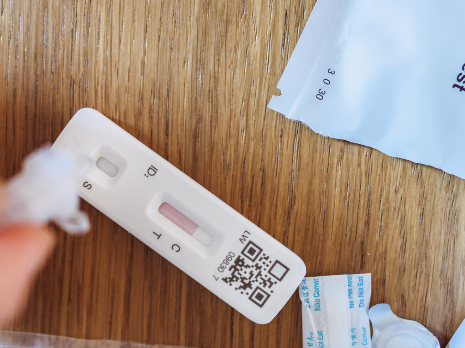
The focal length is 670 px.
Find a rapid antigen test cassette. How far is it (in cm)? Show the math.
Location: (181, 218)
Edges: (63, 128), (287, 300)
Apparent size = sqrt((287 - 63)**2 + (300 - 128)**2) = 282 px
Actual size ~ 6.8 cm
Depth = focal length * actual size / apparent size = 670 * 6.8 / 282 = 16.2 cm
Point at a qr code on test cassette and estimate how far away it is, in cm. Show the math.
Location: (255, 274)
Edges: (240, 254), (271, 293)
Apparent size = sqrt((271 - 240)**2 + (293 - 254)**2) = 50 px
Actual size ~ 1.2 cm
Depth = focal length * actual size / apparent size = 670 * 1.2 / 50 = 16.1 cm
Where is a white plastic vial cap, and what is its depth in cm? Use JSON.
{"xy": [401, 344], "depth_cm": 16.3}
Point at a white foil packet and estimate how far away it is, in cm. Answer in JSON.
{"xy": [337, 346], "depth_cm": 16.8}
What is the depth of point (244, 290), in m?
0.162
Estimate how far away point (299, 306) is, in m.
0.169
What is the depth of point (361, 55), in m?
0.163
